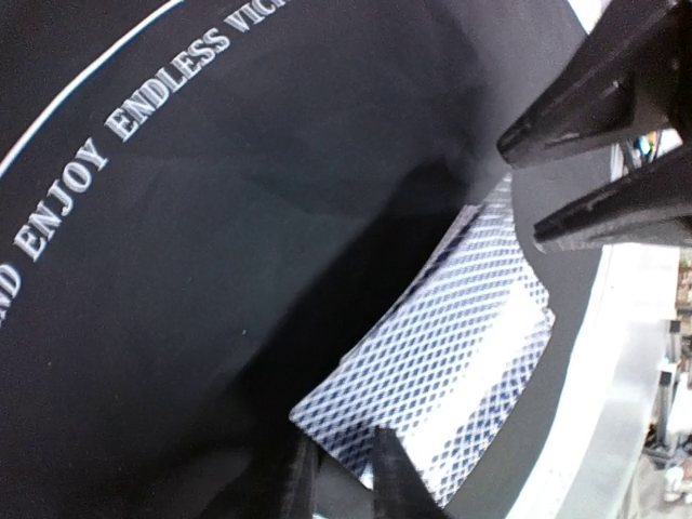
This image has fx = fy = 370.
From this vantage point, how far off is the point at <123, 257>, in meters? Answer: I'd estimate 0.072 meters.
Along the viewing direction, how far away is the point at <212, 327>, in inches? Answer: I'd estimate 3.3 inches.
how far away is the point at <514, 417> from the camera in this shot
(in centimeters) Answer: Roughly 15.6 centimeters from the viewpoint.
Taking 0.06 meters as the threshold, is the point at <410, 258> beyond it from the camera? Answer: yes
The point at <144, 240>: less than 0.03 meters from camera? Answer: no
